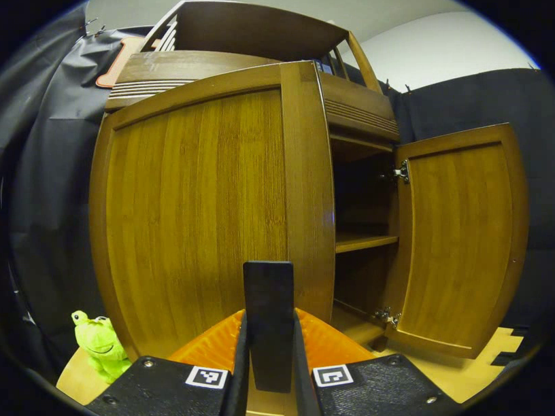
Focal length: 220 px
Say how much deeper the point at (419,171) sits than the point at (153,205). Something like 16.5 centimetres.
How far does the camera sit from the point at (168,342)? About 17.1 centimetres.
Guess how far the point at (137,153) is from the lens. Its depth is about 18.6 centimetres.
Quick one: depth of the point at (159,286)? Approximately 17.4 centimetres.
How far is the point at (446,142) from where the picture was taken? The camera is 28.0 centimetres from the point at (446,142).
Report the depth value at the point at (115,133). That's 19.2 centimetres.
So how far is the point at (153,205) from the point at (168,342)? Roughly 16.9 centimetres in a straight line.
